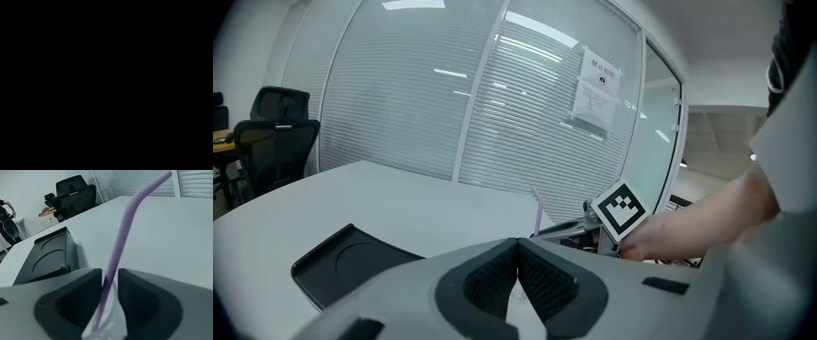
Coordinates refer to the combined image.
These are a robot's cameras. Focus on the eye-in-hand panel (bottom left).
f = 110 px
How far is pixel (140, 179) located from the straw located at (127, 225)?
72 cm

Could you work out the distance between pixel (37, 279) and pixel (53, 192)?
343 cm

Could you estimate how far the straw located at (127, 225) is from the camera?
10 cm

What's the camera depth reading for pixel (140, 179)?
60 cm

